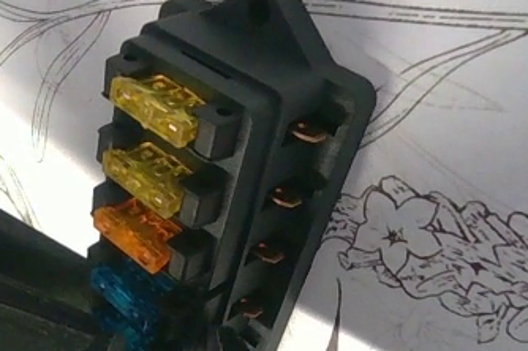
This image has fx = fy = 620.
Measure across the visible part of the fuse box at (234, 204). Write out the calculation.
Real size: about 5.2 cm
Edges: (97, 149), (319, 239)
Size in the image = sqrt((319 - 97)^2 + (239 - 149)^2) = 240 px
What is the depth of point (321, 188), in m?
0.13
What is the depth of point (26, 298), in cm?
13.8
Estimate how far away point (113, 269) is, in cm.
14.4
